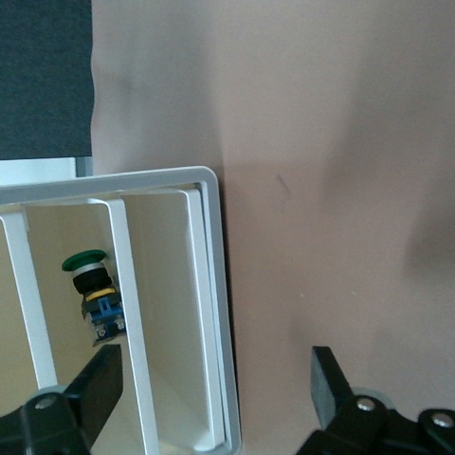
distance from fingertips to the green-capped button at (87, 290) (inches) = 8
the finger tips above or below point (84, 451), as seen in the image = above
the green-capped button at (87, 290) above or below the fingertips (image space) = above
